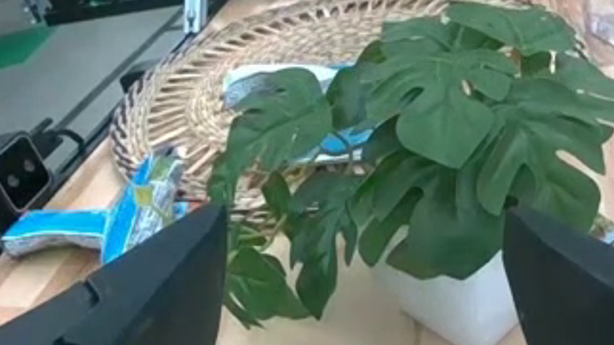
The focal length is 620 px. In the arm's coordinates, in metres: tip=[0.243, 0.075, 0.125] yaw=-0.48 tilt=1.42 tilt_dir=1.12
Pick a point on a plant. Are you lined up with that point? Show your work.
Plant: at (431, 157)
Going straight down, the gripper lands: below the picture
Gap right in the picture ≈ 0.020 m
Gap up in the picture ≈ 0.068 m
Picture right, in the arm's axes = (cos(yaw), sin(yaw)) = (cos(-0.48), sin(-0.48)) = (0.887, -0.462)
Picture up, in the arm's axes = (-sin(yaw), cos(yaw)) = (0.462, 0.887)
Move = gap right * picture right + gap up * picture up = 0.020 * (0.887, -0.462) + 0.068 * (0.462, 0.887) = (0.049, 0.051) m
New position = tip + move = (0.243, 0.075) + (0.049, 0.051) = (0.292, 0.126) m
Distance to move = sqrt(0.049^2 + 0.051^2) = 0.071 m
Lined up (within 0.02 m)? 0.071 >= 0.02, so no
